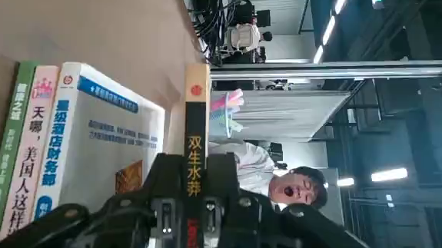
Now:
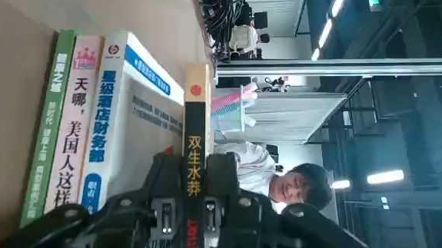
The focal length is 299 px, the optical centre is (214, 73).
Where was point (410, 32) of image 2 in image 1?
[413, 29]
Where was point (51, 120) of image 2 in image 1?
[10, 146]
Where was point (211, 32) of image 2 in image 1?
[204, 37]
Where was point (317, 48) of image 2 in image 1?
[321, 45]
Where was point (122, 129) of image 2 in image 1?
[75, 153]
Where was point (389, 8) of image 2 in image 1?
[392, 5]
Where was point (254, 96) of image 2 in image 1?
[240, 102]
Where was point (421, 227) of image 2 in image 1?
[426, 225]
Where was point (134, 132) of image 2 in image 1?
[90, 154]
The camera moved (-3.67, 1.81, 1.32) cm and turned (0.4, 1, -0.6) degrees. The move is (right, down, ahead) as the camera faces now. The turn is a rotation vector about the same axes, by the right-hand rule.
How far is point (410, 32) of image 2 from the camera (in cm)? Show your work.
Match in image 1: (413, 29)
Lens distortion: small
With the camera's turn undone = (413, 29) rotated by (-0.4, -1, 0.6) degrees = (406, 34)
Shift in x = 406 − 410 = -4 px, too small to triangulate
Depth by eye ≈ 380.4 cm
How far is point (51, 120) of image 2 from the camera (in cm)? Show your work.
Match in image 1: (10, 146)
Lens distortion: small
With the camera's turn undone = (10, 146) rotated by (-0.4, -1, 0.6) degrees = (1, 147)
Shift in x = 1 − 51 = -50 px
Pixels from centre = 1 − 214 = -213 px
Depth = (focal length × move right − pixels from centre × move ahead) / shift = (299 × (-3.67) − (-213) × 1.32) / (-50) = (-1097.33 − (-281.16)) / (-50) = -816.17 / (-50) = 16.3 cm
